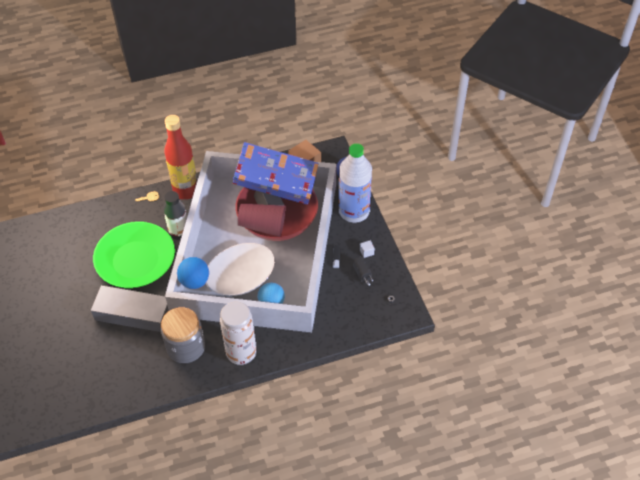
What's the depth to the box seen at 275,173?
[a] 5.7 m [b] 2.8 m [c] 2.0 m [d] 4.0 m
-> [c]
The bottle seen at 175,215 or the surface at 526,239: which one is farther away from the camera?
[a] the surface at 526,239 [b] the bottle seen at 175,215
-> [a]
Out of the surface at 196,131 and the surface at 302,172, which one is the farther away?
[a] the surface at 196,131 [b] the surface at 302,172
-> [a]
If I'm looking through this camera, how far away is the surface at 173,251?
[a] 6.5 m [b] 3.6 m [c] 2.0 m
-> [c]
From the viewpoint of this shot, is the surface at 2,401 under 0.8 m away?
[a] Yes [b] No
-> [b]
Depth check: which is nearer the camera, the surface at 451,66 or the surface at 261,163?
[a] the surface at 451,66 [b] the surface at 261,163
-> [b]
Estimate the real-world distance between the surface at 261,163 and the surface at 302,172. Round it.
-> 0.1 m
